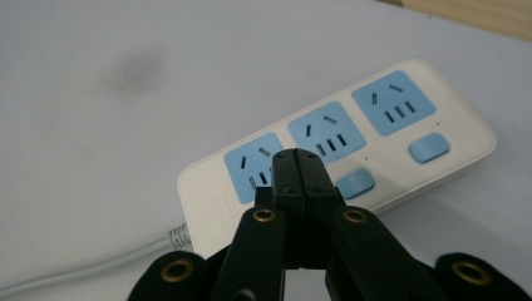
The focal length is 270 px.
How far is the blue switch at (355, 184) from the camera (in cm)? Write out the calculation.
True size ≈ 1.2 cm
Edges: (350, 173), (361, 194)
Apparent size = √((361 − 350)² + (194 − 173)²) = 24 px
Distance from the camera = focal length × true size ÷ apparent size = 270 × 1.2 ÷ 24 = 13.5 cm
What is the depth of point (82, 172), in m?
0.220
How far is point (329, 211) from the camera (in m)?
0.074
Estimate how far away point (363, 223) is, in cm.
6.5
